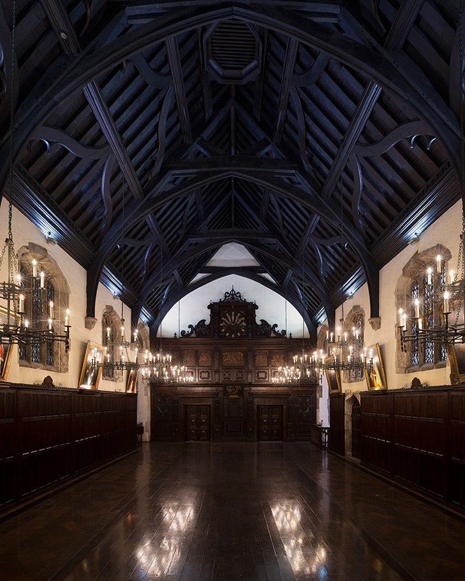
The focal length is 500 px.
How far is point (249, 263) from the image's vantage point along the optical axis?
859 inches

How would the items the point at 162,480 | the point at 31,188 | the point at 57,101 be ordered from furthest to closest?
the point at 162,480, the point at 31,188, the point at 57,101

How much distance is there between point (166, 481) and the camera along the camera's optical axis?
10789 millimetres

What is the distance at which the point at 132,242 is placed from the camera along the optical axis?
45.8 feet

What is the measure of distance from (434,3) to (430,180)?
3.11m

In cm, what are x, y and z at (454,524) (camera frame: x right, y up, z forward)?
(305, -321, 685)

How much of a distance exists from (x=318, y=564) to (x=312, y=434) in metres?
15.4

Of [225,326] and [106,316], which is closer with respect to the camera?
[106,316]

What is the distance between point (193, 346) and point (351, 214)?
11.5m

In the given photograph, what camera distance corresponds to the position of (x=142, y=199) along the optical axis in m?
12.5

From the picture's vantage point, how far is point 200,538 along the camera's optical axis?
20.5 ft

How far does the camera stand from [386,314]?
11984mm

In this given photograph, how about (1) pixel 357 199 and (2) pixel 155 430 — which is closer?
(1) pixel 357 199

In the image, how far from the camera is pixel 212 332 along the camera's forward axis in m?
21.9

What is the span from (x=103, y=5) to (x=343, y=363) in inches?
294

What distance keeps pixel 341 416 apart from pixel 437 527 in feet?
29.8

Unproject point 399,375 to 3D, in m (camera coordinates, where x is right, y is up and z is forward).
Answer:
(3.65, -1.86, 10.95)

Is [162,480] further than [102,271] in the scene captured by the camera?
No

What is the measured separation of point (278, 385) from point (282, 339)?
3399mm

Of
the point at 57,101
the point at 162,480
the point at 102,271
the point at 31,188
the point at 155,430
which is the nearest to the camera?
the point at 57,101

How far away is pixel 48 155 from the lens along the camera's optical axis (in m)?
8.84

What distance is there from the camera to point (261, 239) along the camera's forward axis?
683 inches

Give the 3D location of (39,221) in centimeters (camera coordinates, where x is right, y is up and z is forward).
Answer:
(-375, 135, 970)
